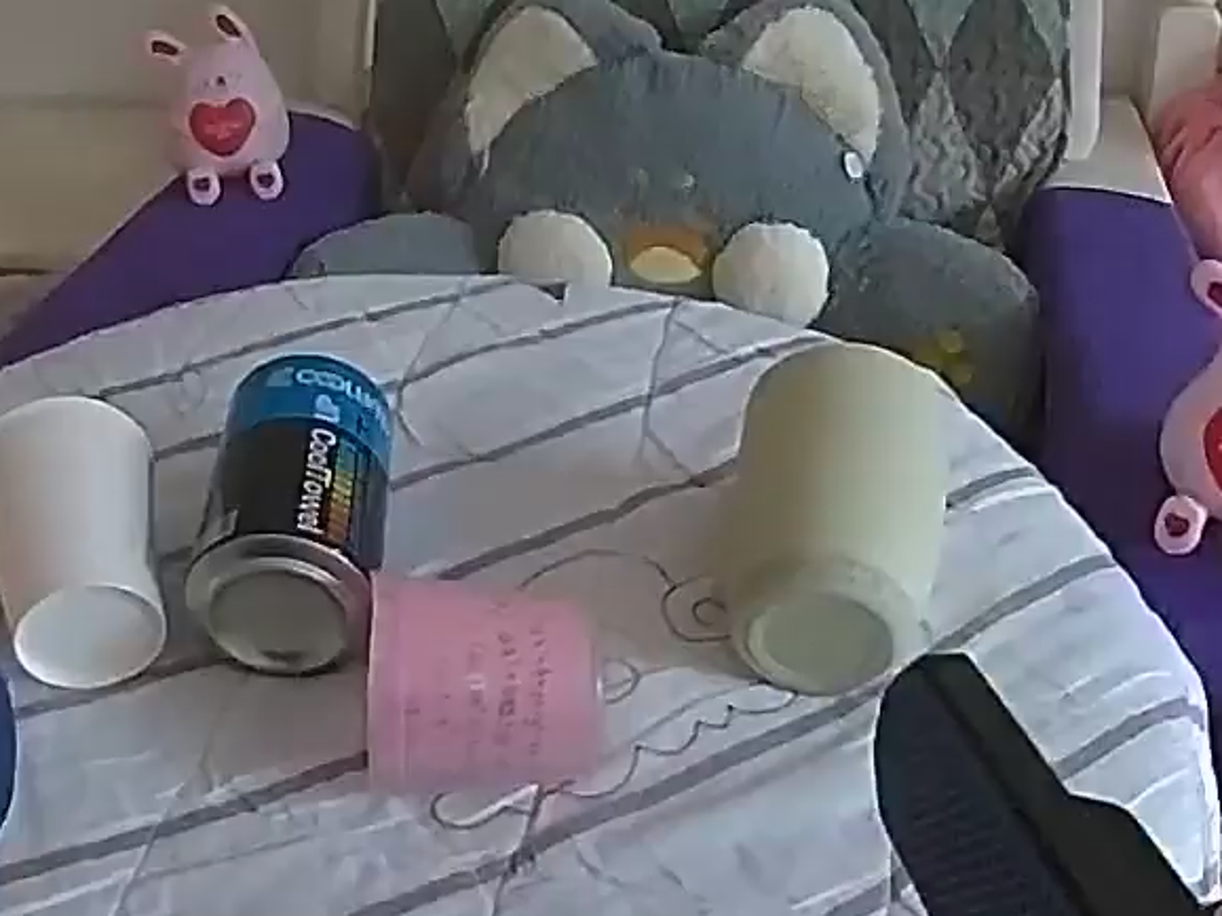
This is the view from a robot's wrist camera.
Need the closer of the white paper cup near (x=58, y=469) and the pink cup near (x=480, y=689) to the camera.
pink cup
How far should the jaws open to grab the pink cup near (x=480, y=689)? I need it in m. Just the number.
0.064
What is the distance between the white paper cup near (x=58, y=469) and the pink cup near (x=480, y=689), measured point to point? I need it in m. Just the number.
0.171
